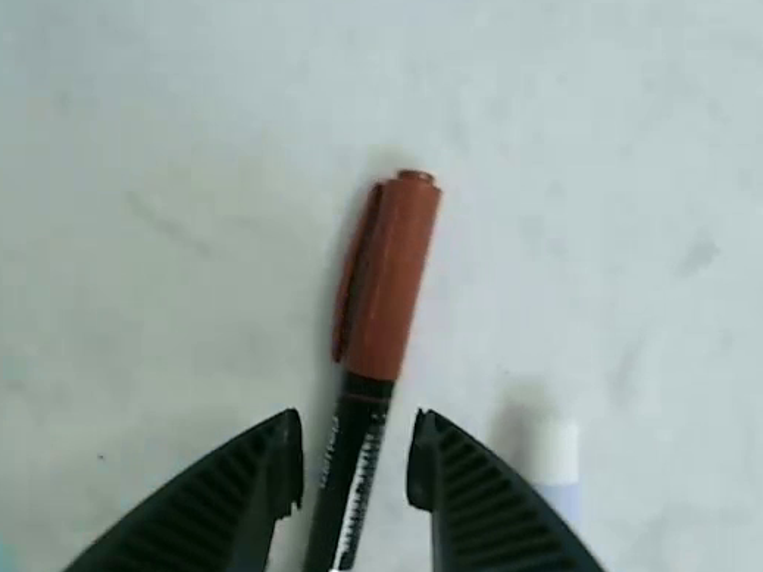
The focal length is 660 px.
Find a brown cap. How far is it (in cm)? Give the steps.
Location: (377, 299)
Opposite edges: (359, 374), (405, 171)
Apparent size = √((405 - 359)² + (374 - 171)²) = 208 px
Real size ≈ 4.5 cm
Distance = focal length × real size / apparent size = 660 × 4.5 / 208 = 14.3 cm
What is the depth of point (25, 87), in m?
0.147
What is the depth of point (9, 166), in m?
0.149
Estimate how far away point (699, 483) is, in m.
0.151
